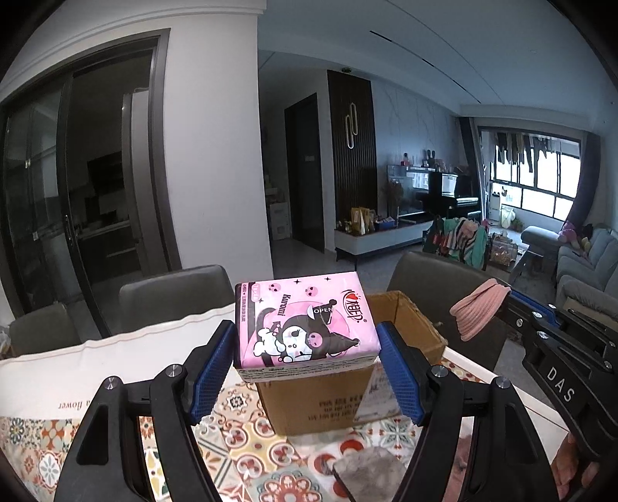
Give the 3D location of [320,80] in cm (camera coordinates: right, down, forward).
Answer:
(17.4, -216.0, 219.8)

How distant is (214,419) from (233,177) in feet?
4.249

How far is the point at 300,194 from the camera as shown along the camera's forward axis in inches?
133.36

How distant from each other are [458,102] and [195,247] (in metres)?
4.863

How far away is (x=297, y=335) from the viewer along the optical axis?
107mm

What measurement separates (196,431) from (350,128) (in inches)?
112.02

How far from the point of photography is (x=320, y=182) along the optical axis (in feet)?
9.303

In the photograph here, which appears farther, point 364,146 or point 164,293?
point 364,146

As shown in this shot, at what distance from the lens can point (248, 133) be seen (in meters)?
1.264

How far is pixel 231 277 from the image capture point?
150.1 centimetres

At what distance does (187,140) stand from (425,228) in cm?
302.2

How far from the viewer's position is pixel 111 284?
2.470m

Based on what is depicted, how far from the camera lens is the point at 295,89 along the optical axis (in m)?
2.673

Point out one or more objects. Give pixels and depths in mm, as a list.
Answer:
- pink tissue pack [305,321]: 112 mm
- bench [116,359]: 410 mm
- patterned tile-print cloth [251,436]: 285 mm
- open cardboard box [332,402]: 253 mm

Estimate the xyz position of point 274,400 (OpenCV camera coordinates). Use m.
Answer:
(-0.036, 0.158, 0.240)

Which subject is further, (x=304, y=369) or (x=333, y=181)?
(x=333, y=181)

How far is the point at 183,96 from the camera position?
982mm

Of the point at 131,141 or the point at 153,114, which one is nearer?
the point at 153,114
